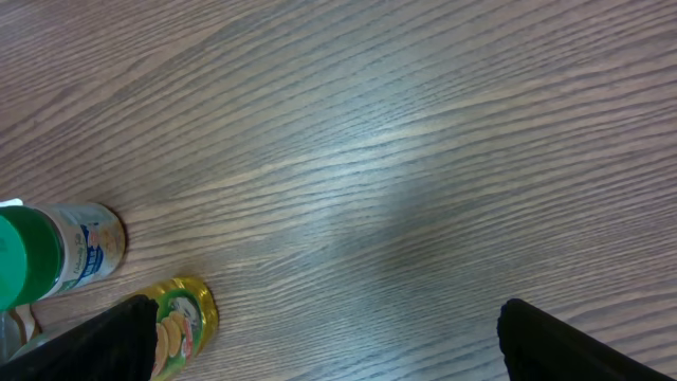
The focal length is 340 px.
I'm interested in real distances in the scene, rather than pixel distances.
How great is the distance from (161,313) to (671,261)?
349 millimetres

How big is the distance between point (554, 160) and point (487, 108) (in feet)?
0.20

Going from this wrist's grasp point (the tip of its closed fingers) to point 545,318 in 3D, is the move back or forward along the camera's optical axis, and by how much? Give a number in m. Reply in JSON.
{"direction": "back", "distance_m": 0.017}

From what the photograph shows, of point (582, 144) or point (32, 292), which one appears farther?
point (582, 144)

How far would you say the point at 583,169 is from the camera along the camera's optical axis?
24.0 centimetres

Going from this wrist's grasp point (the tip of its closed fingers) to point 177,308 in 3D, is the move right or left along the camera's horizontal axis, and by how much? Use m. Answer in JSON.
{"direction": "left", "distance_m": 0.112}

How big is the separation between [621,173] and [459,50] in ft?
0.47

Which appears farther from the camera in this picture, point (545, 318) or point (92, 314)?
point (92, 314)

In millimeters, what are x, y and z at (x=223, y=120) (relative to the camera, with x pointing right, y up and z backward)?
(-90, 55, -276)

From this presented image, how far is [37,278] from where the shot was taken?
0.701ft

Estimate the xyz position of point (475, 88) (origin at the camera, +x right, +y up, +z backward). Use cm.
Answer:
(10.2, 7.3, -24.9)

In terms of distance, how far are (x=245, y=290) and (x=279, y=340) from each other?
0.157ft

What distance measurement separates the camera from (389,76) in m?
0.26

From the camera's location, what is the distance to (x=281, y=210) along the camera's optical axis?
27.0 centimetres

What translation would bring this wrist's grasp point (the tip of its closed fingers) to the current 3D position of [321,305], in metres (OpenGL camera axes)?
(-0.011, -0.056, -0.172)

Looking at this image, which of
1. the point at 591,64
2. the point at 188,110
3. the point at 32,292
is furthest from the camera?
the point at 188,110

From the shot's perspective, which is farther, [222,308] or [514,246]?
[222,308]

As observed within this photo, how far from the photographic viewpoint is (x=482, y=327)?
251mm

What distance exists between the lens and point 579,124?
0.24 metres

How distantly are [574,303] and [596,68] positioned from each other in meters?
0.17

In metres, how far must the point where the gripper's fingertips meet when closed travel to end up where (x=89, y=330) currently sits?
0.06

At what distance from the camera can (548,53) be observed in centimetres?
24.2

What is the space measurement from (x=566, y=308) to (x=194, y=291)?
276 millimetres

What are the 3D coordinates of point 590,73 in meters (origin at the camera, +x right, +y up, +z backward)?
(0.179, 0.081, -0.239)

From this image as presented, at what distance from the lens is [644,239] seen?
0.23 metres

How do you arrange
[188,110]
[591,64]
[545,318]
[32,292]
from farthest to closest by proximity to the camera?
1. [188,110]
2. [591,64]
3. [32,292]
4. [545,318]

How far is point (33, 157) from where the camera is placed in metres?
0.30
